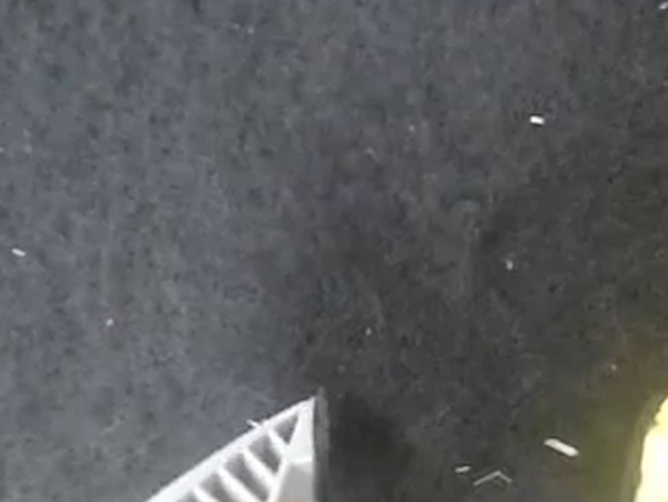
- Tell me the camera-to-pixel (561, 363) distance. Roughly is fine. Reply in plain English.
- The camera sees pixel (561, 363) at a depth of 118 mm.
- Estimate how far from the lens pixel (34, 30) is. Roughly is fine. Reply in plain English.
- Pixel (34, 30) lies at roughly 122 mm from the camera.
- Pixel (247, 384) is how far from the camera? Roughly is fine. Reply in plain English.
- Relative to the camera, pixel (247, 384) sits at a depth of 123 mm.
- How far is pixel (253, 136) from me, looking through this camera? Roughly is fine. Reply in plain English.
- The camera is separated from pixel (253, 136) by 120 mm.
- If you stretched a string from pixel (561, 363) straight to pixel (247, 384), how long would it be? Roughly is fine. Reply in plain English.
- The distance of pixel (561, 363) from pixel (247, 384) is about 40 mm.
